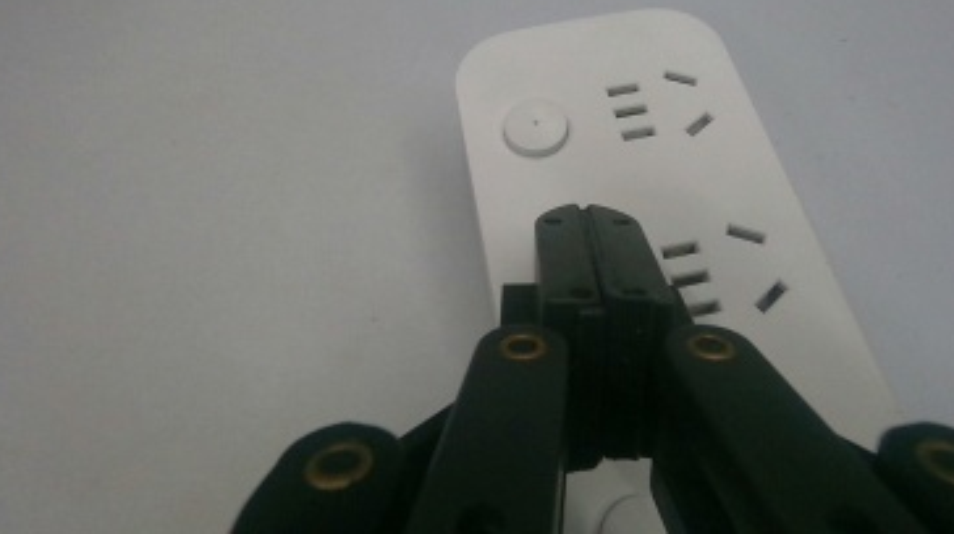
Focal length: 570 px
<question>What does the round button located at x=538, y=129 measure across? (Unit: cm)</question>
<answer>1.4 centimeters.</answer>
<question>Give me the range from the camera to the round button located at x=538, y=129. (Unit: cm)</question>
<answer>12.8 centimeters.</answer>
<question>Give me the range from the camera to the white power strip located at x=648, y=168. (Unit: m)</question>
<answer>0.124 meters.</answer>
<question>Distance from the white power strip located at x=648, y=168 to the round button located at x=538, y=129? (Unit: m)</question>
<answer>0.026 meters.</answer>
